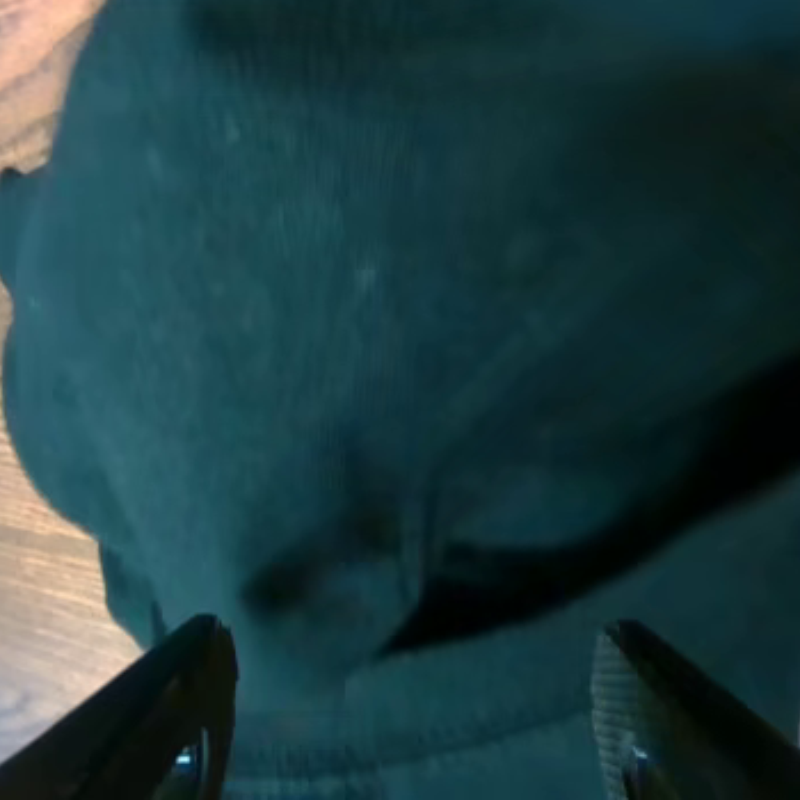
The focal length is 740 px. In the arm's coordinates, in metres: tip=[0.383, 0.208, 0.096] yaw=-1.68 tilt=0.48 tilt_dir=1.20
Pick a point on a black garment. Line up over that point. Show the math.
Black garment: at (476, 266)
Going straight down, the gripper lands at: (589, 430)
Offset right in the image ≈ -0.030 m
Offset up in the image ≈ 0.036 m
Image right, in the arm's axes = (cos(yaw), sin(yaw)) = (cos(-1.68), sin(-1.68)) = (-0.109, -0.994)
Image up, in the arm's axes = (-sin(yaw), cos(yaw)) = (0.994, -0.109)
Move = offset right · image right + offset up · image up = -0.030 · (-0.109, -0.994) + 0.036 · (0.994, -0.109) = (0.039, 0.026) m
Target = tip + move = (0.383, 0.208) + (0.039, 0.026) = (0.422, 0.234) m
Length of the move = √(0.039² + 0.026²) = 0.047 m
Already lined up (within 0.02 m)? 0.047 ≥ 0.02, so no
